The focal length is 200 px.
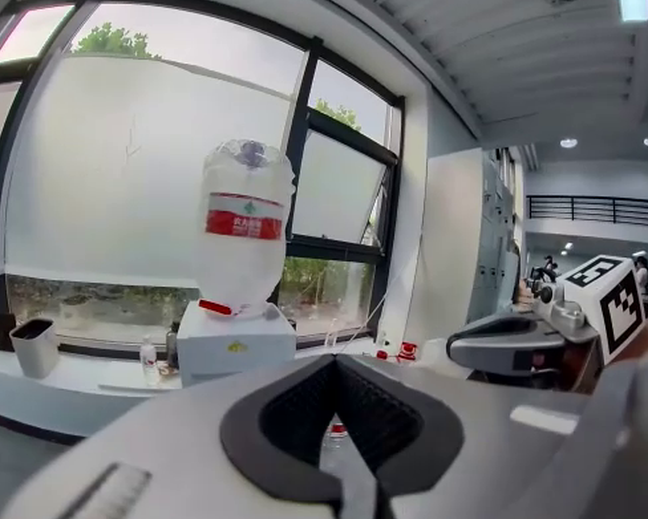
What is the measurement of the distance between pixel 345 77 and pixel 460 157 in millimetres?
1118

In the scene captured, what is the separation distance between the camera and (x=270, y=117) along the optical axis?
106.7cm

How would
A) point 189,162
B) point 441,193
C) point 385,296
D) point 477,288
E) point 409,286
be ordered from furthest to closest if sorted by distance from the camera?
point 385,296 → point 409,286 → point 441,193 → point 477,288 → point 189,162

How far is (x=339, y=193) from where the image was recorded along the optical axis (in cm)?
142.9

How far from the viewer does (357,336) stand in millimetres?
1556

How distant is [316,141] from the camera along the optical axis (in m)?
1.248

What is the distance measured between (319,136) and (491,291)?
173.1cm

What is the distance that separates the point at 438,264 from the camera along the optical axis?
1.225 meters

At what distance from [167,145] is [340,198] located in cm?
113.2

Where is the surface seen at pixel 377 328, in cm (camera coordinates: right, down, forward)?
(41.8, 54.6, 149.2)

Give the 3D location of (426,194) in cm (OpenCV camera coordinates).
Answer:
(75.8, -48.6, 133.5)

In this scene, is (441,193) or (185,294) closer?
(185,294)

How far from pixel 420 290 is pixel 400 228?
51.3 cm

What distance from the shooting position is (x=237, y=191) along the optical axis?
0.447 metres

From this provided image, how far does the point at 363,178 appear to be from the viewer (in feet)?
5.009

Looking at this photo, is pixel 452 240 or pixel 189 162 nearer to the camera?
pixel 189 162

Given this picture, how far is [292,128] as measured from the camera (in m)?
1.071

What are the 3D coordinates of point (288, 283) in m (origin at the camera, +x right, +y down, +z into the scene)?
(-0.230, 0.155, 1.291)

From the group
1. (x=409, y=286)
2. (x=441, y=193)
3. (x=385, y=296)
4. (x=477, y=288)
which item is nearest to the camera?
(x=477, y=288)

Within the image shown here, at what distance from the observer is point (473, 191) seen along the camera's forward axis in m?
1.039

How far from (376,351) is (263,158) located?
1384 mm

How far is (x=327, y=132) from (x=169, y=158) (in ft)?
3.158

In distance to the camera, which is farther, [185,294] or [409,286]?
[409,286]
